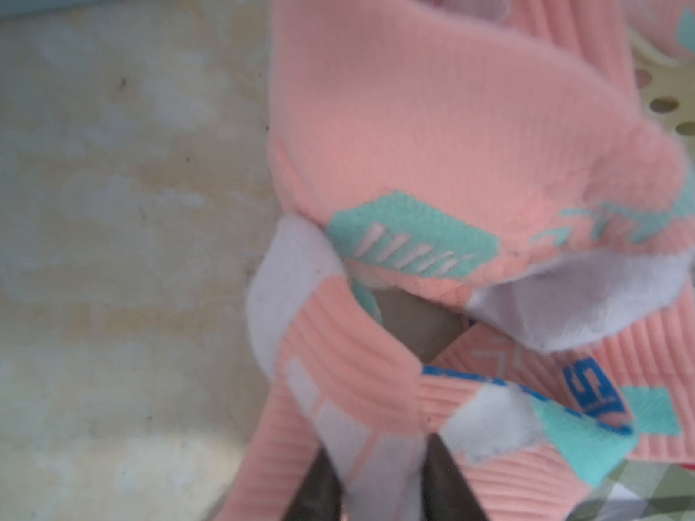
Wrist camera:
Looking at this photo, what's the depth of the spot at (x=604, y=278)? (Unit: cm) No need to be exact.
That's 6 cm.
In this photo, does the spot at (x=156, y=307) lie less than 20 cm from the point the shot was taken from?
yes
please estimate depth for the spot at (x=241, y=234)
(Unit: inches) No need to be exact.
5 in or so.
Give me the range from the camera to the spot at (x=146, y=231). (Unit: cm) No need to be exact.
I'd say 11 cm.
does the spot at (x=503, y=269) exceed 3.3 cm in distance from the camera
yes
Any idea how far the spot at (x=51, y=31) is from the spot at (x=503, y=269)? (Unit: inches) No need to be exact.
The distance is about 6 in.
